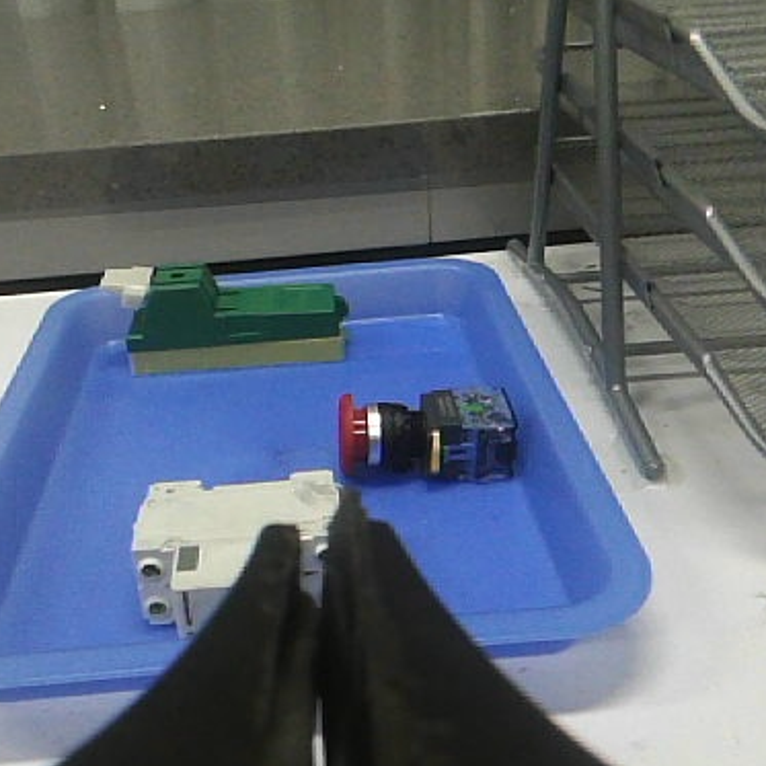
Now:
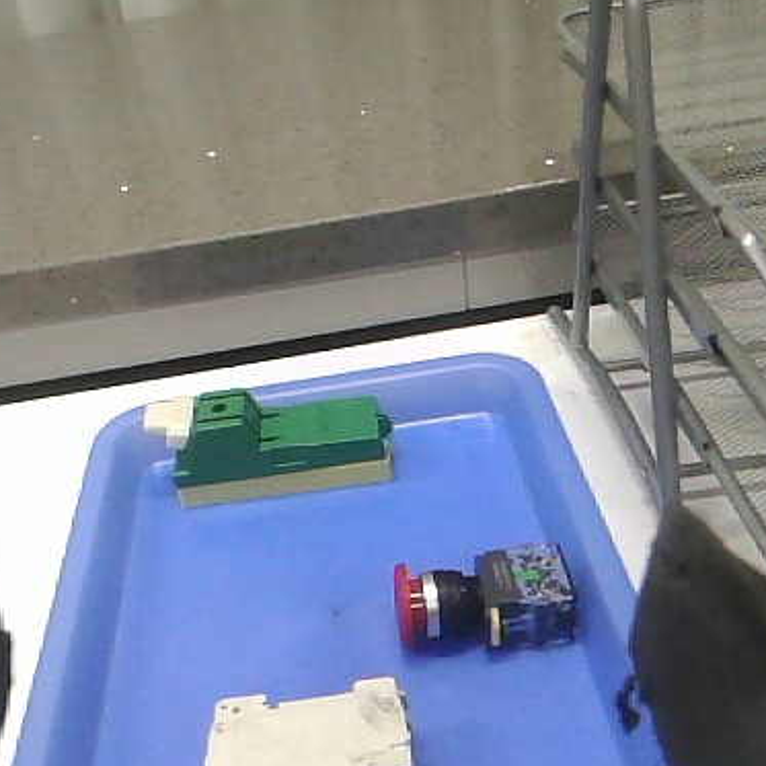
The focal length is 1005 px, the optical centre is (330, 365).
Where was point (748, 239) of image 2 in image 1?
[696, 35]
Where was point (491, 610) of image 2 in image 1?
[433, 434]
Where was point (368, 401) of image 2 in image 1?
[326, 287]
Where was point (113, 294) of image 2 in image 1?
[82, 190]
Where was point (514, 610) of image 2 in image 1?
[456, 437]
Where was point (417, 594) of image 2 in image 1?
[361, 421]
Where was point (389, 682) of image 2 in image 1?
[326, 474]
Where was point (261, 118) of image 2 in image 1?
[242, 69]
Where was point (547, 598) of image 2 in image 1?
[488, 425]
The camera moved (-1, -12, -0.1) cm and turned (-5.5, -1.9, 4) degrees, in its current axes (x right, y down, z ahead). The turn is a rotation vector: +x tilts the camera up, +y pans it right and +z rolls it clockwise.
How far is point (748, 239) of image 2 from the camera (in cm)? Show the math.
Match in image 1: (696, 35)
Lens distortion: small
Corrected for the turn = (696, 35) rotated by (5.5, 1.9, -4) degrees = (721, -108)
Shift in y = -108 − 239 = -347 px
Pixels from centre = -108 − 365 = -473 px
Depth = (focal length × move down − pixels from centre × move ahead) ÷ shift = (1005 × (-12) − (-473) × (-0.1)) ÷ (-347) = (-12060 − 47.3) ÷ (-347) = -12107.3 ÷ (-347) = 34.9 cm
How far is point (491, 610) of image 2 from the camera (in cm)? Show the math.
Match in image 1: (433, 434)
Lens distortion: small
Corrected for the turn = (433, 434) rotated by (5.5, 1.9, -4) degrees = (468, 329)
Shift in y = 329 − 610 = -281 px
Pixels from centre = 329 − 365 = -36 px
Depth = (focal length × move down − pixels from centre × move ahead) ÷ shift = (1005 × (-12) − (-36) × (-0.1)) ÷ (-281) = (-12060 − 3.6) ÷ (-281) = -12063.6 ÷ (-281) = 42.9 cm
